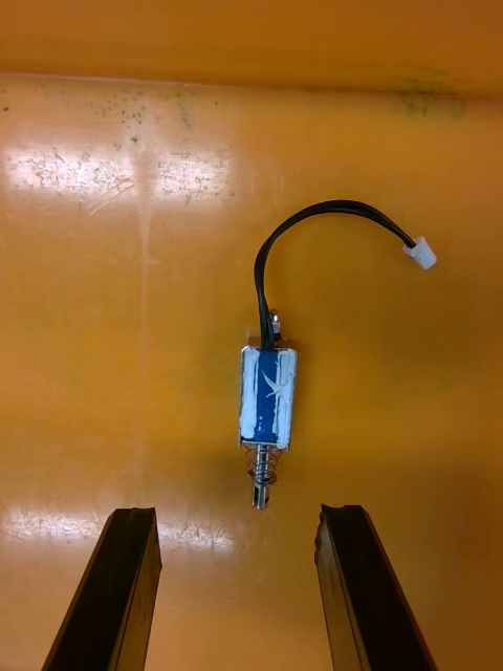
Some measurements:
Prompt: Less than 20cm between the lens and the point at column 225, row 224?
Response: Yes.

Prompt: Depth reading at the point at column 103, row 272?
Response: ~12.5cm.

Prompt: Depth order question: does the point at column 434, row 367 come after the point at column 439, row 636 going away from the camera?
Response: No.

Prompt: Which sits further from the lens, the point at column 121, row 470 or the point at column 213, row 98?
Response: The point at column 121, row 470.

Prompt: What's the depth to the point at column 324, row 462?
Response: ~13.4cm.

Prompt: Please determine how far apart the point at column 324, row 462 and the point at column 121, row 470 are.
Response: ~6.8cm.

